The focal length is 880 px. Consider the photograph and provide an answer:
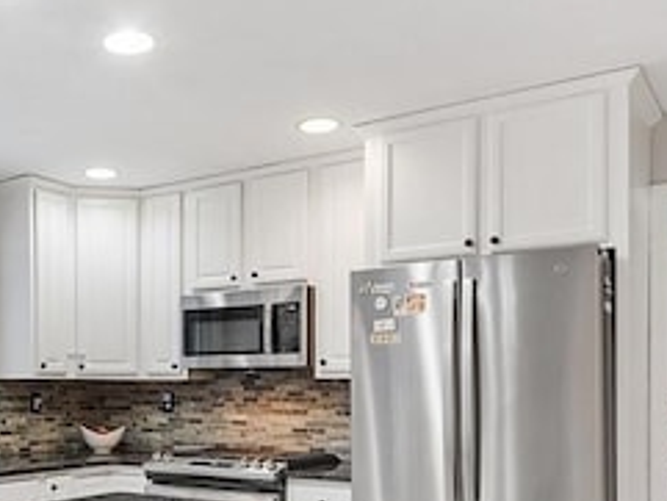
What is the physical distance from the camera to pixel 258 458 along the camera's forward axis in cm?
434

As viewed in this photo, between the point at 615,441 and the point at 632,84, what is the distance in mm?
1257

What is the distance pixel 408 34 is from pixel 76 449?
121 inches

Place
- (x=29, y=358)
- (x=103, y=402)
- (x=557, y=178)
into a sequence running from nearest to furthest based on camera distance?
(x=557, y=178), (x=29, y=358), (x=103, y=402)

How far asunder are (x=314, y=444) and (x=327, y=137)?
1598 mm

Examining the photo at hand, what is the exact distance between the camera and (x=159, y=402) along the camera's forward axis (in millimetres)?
5111

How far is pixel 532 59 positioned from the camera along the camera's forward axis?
334cm

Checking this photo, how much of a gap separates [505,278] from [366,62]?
916 mm

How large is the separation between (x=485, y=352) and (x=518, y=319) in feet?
0.54

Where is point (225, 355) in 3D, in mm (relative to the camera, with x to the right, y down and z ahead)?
(-552, 537, 4494)

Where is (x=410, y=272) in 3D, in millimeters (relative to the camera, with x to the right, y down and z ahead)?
(279, 98, 3604)

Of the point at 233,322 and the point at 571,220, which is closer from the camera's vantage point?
the point at 571,220

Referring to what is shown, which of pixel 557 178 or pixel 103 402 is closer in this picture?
pixel 557 178

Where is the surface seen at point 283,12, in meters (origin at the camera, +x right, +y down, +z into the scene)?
(-0.17, -0.70, 2.80)

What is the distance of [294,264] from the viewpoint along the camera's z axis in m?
4.47

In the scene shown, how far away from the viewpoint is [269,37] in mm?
2985

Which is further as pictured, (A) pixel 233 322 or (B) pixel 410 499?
(A) pixel 233 322

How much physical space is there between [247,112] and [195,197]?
1.17 m

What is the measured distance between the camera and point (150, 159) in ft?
14.3

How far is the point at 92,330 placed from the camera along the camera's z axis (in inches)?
183

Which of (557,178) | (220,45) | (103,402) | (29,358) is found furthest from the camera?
(103,402)

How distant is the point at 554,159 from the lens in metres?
3.58

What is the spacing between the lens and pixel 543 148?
360cm
